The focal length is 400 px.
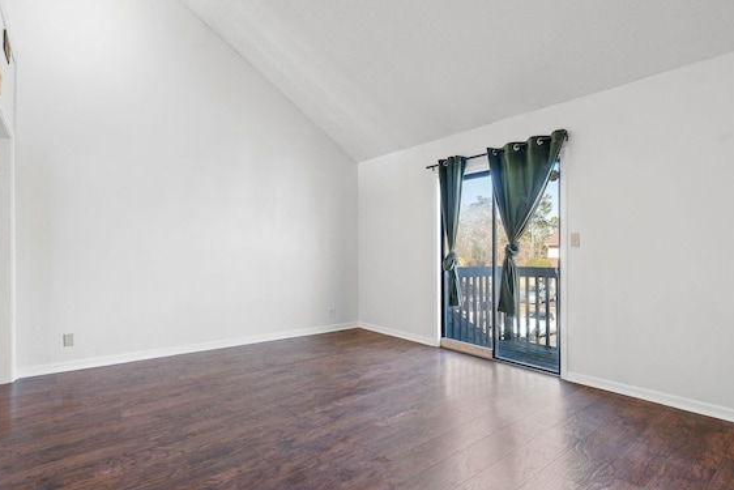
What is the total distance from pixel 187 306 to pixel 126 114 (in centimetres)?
210

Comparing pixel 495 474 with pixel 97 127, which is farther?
pixel 97 127

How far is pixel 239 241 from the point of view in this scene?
4829mm

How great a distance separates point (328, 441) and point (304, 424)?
30 centimetres

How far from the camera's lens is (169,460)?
222 cm

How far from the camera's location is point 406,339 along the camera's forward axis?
200 inches

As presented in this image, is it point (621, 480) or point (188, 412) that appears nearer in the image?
point (621, 480)

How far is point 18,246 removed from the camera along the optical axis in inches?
143

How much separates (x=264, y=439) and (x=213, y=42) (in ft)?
14.1

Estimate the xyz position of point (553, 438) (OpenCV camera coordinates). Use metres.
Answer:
(1.11, 1.15, 2.38)

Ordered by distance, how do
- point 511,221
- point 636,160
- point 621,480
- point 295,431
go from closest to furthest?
1. point 621,480
2. point 295,431
3. point 636,160
4. point 511,221

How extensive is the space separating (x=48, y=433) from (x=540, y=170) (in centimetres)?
410

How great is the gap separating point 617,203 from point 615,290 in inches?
27.5

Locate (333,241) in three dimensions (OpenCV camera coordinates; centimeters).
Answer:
(-46, -6, 563)

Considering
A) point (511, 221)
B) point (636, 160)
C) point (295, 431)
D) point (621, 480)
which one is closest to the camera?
point (621, 480)

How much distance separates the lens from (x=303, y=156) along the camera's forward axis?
534 centimetres

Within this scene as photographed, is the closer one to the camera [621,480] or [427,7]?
[621,480]

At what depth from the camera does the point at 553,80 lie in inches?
128

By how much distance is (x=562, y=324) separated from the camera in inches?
136

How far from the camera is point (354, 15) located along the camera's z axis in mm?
3430

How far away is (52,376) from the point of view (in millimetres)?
3642

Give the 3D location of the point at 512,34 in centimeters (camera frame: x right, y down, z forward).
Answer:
(113, -163, 301)

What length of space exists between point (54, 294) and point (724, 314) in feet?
17.7
